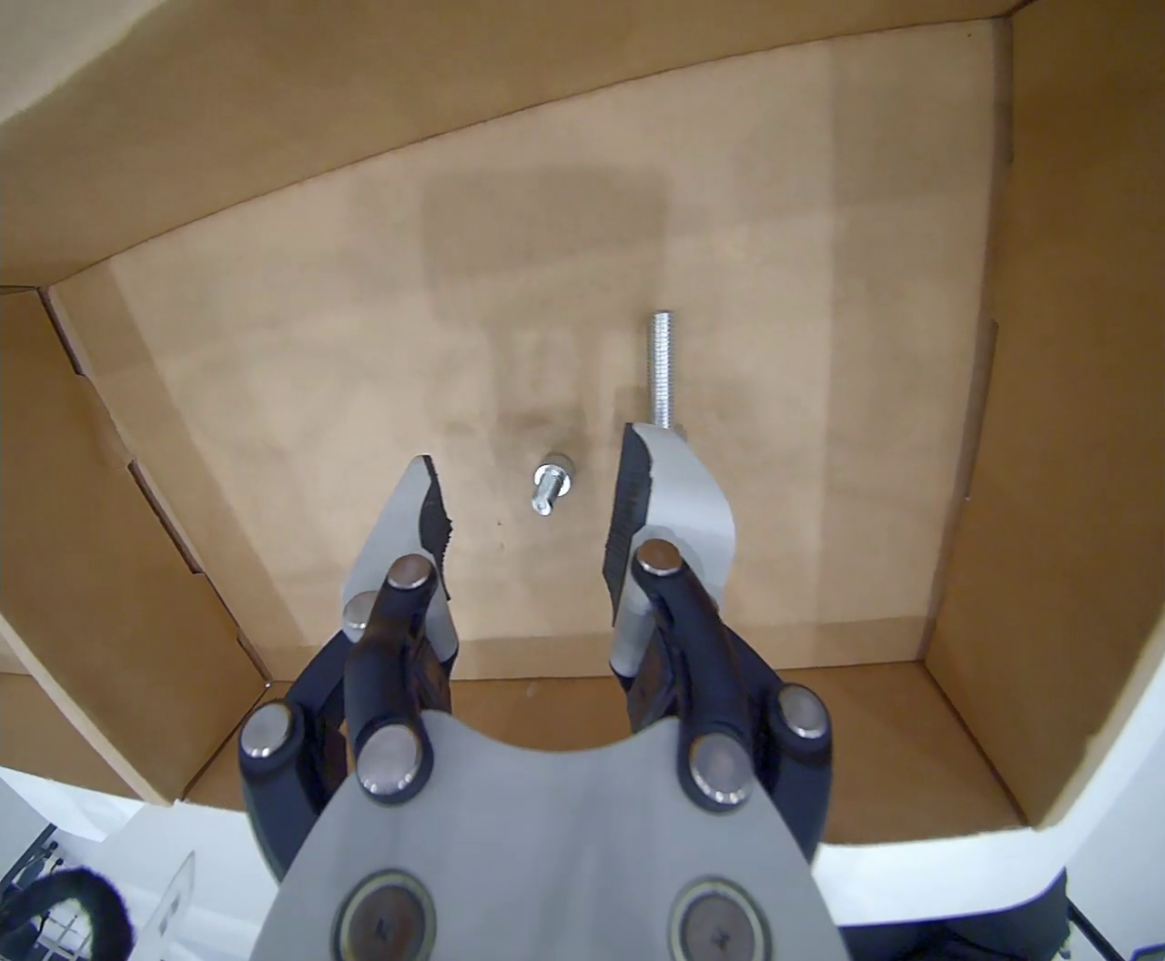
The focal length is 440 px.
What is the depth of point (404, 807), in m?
0.052
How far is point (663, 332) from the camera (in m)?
0.121
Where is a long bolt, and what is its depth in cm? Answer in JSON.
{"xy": [661, 321], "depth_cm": 12.0}
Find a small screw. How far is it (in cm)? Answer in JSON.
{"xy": [552, 475], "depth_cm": 14.4}
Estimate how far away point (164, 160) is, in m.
0.098
